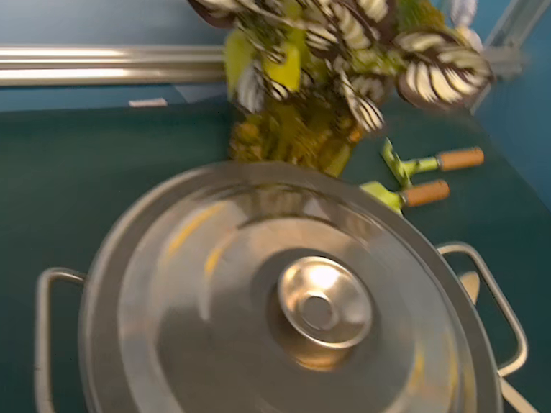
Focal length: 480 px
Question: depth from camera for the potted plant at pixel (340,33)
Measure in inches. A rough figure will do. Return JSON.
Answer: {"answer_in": 14}

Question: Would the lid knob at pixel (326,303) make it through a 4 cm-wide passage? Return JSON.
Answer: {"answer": false}

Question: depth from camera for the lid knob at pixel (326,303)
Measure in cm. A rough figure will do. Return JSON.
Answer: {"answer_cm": 29}

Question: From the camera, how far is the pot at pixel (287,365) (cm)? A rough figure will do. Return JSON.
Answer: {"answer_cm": 27}

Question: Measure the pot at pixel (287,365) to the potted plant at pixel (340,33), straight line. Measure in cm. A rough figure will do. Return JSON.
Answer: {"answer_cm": 23}

